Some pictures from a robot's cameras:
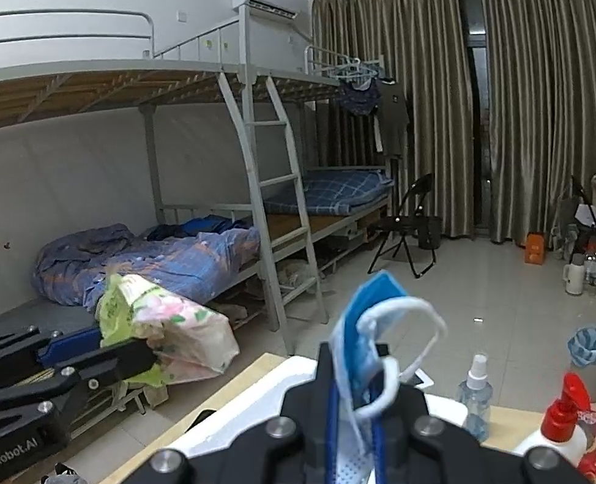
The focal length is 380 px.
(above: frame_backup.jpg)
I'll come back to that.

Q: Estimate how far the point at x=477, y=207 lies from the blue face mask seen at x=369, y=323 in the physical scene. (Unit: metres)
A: Roughly 3.85 m
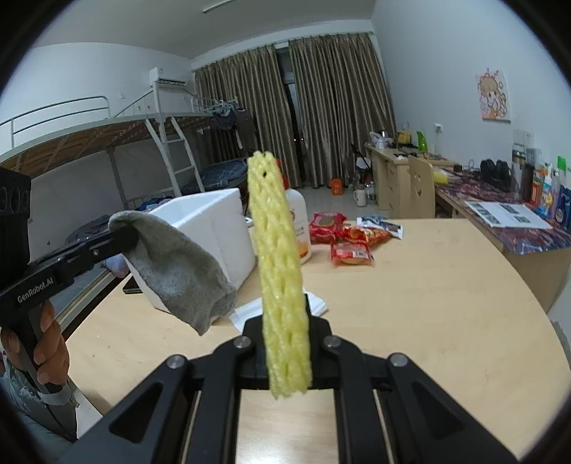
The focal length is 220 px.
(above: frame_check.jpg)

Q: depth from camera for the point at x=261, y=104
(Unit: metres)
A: Roughly 3.16 m
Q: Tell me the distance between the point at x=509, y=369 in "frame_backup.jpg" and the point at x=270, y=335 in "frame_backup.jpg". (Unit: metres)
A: Roughly 1.31 m
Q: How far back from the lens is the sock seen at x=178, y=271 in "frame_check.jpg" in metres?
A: Roughly 0.17 m
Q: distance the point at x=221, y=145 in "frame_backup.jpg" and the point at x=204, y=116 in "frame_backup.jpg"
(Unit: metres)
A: Roughly 0.30 m
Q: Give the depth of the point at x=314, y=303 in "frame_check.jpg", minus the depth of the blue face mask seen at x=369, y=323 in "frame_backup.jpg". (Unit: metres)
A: 0.21 m
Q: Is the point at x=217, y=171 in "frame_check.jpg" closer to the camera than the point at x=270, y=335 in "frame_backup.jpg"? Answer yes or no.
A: No
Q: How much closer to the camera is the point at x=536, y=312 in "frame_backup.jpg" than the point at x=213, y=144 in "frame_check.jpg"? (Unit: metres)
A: 1.75 m
